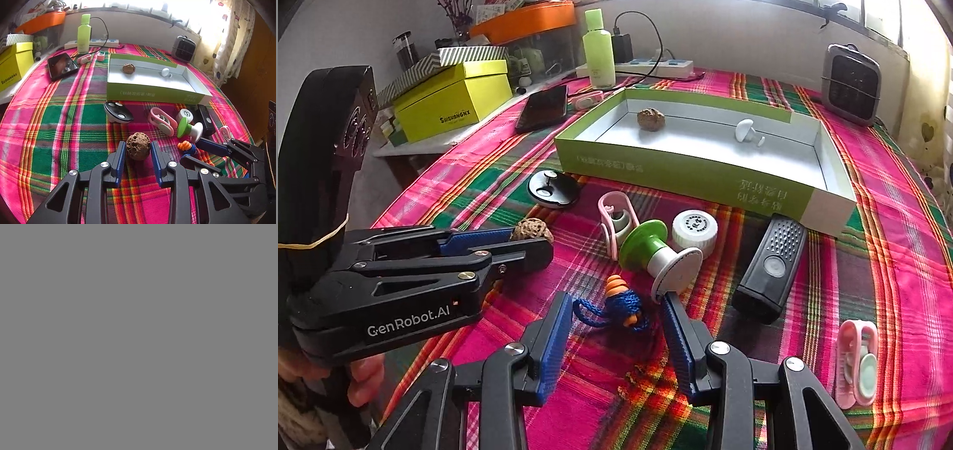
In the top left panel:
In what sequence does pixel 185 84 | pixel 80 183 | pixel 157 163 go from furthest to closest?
1. pixel 185 84
2. pixel 157 163
3. pixel 80 183

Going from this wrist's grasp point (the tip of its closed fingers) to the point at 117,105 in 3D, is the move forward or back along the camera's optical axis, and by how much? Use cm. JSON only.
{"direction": "forward", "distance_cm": 2.3}

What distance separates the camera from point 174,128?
6.22 inches

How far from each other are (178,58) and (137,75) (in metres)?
0.35

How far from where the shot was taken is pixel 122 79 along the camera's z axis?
0.724 ft

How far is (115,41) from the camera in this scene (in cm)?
38.2

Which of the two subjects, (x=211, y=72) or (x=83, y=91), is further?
(x=211, y=72)

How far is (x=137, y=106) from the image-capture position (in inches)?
7.06

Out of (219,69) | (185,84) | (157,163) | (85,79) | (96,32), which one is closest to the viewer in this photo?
(157,163)

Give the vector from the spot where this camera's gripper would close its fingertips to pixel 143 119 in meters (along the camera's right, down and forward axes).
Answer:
(0.008, -0.031, 0.035)

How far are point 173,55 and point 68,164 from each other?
570 millimetres

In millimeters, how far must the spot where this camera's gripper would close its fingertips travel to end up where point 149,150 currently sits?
23

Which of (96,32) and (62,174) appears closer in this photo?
(62,174)

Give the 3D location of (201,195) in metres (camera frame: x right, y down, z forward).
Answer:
(0.042, 0.052, 0.047)

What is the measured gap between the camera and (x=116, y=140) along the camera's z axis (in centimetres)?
13.3

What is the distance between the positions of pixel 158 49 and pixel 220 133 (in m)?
0.55

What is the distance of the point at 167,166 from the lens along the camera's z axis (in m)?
0.07

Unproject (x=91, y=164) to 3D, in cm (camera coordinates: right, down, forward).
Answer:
(-5.4, 5.5, 10.6)

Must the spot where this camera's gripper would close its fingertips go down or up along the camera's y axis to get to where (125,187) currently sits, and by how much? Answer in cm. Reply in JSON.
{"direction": "down", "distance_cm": 4.3}

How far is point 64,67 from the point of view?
0.20 m

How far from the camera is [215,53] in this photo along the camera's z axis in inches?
21.37

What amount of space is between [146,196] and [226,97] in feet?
1.61

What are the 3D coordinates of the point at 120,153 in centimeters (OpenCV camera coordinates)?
(-1.6, 3.5, 9.6)

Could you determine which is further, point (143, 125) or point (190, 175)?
point (143, 125)

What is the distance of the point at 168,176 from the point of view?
0.223ft

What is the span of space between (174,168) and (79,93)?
0.19 m

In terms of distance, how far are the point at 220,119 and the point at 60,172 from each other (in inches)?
13.70
